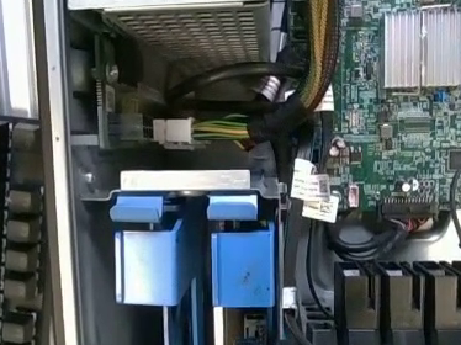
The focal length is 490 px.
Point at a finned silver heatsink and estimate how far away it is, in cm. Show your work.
Location: (423, 40)
Endpoints: (422, 9), (422, 86)
Apparent size = 86 - 9 = 77 px
Physical size ≈ 4.4 cm
Depth = focal length · physical size / apparent size = 490 · 4.4 / 77 = 28.0 cm
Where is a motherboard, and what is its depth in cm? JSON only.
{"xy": [456, 73], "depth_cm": 27.5}
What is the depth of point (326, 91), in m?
0.227
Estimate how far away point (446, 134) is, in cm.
28.8
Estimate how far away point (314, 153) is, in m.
0.249
